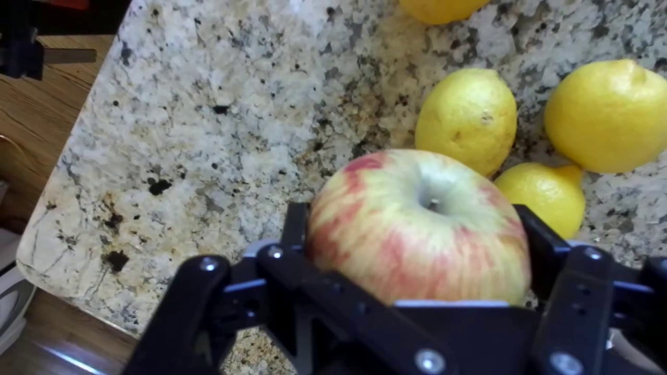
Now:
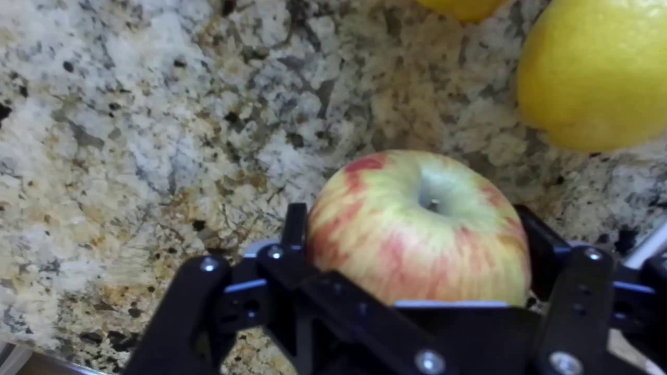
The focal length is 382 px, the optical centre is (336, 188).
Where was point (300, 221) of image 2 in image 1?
on the gripper
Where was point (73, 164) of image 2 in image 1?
[200, 220]
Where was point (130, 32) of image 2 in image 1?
[257, 152]
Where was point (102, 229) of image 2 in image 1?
hidden
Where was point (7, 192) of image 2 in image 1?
[152, 232]
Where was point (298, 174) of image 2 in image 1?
hidden
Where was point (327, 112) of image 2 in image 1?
hidden
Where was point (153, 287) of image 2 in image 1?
hidden
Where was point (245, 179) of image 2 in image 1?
hidden
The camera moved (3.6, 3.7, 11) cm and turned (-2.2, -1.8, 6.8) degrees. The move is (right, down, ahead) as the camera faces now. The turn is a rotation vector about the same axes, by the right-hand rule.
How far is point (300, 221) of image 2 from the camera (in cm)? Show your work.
In image 1: it moves with the camera, so can't triangulate
Depth by eye ~ 14.0 cm
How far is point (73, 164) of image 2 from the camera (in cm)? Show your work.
In image 1: (200, 220)
Lens distortion: small
With the camera's turn undone = (200, 220) rotated by (2.2, 1.8, -6.8) degrees = (218, 220)
Disparity in x = 218 - 73 = 145 px
Pixels from centre = 218 - 336 = -118 px
Depth = (focal length * move right - pixels from centre * move ahead) / disparity = (382 * 3.6 - (-118) * 11) / 145 = (1375.2 - (-1298)) / 145 = 2673.2 / 145 = 18.4 cm
